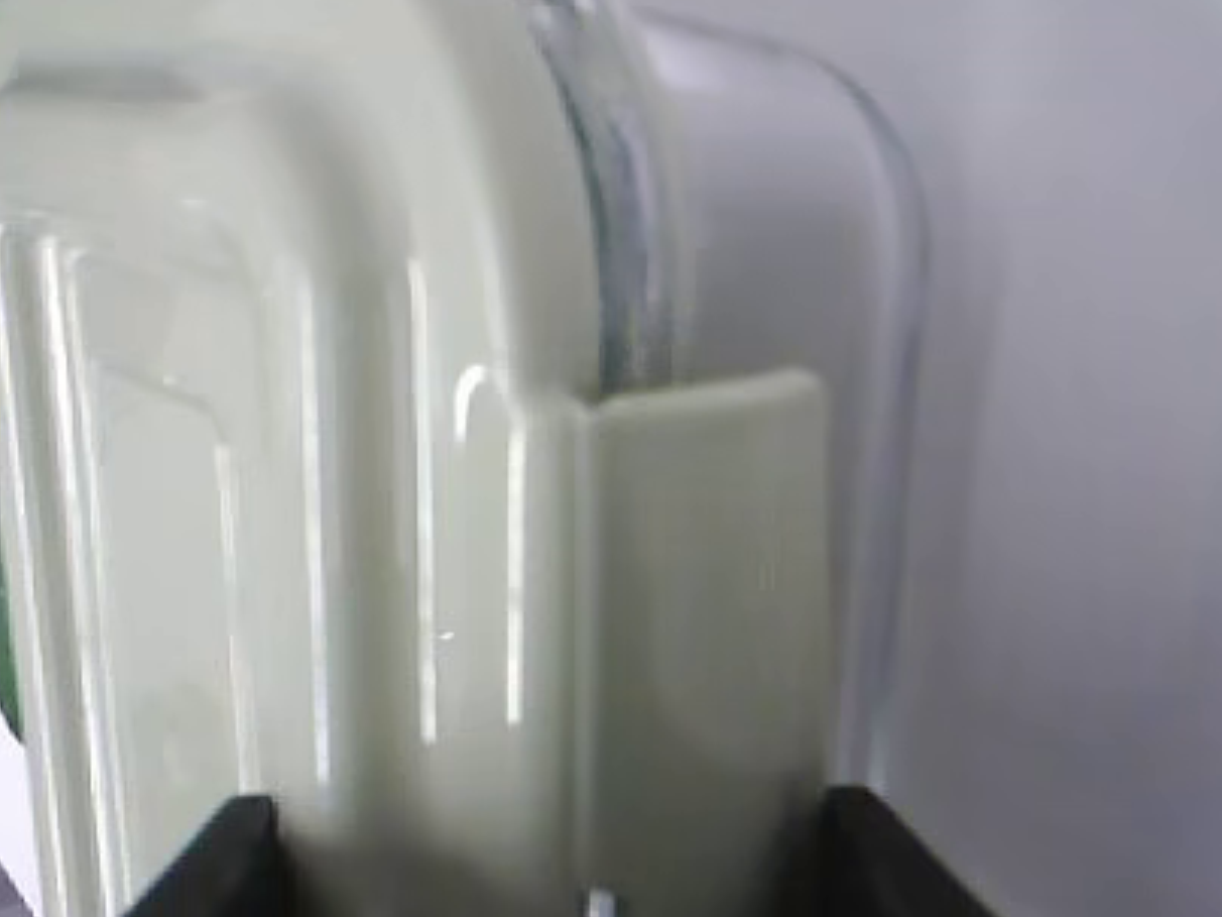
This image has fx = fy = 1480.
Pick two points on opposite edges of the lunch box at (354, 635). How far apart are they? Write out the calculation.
Physical size ≈ 8.7 cm
Edges: (16, 635), (890, 635)
Apparent size = 890 - 16 = 874 px
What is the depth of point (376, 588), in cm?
9.9
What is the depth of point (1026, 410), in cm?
12.4
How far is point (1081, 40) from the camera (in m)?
0.114
